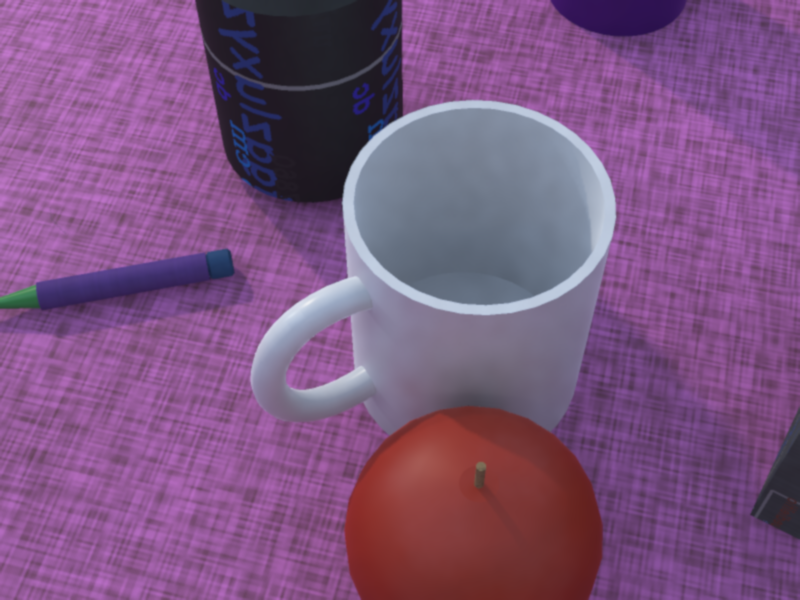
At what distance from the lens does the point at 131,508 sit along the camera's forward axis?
366mm

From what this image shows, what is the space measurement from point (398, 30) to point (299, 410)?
13.2 centimetres

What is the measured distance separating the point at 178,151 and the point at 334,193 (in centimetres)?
6.8

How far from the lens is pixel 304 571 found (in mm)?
354

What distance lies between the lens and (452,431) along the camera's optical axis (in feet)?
1.02

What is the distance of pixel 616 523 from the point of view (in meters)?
0.36

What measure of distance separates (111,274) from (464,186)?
0.13 meters

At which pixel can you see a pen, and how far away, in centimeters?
(122, 281), 40.3 centimeters

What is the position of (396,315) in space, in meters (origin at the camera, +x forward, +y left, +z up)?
(0.316, 0.001, -0.004)

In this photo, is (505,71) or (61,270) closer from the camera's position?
(61,270)

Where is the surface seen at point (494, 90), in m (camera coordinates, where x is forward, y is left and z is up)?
(0.464, -0.038, 0.083)

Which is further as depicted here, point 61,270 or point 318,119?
point 61,270

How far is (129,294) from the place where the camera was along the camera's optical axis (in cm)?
40.7

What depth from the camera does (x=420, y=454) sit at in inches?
12.10

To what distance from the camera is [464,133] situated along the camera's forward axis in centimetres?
35.0

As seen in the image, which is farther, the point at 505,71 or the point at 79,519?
the point at 505,71

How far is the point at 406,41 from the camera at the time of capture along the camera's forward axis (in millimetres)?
480

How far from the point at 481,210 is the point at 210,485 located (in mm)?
124
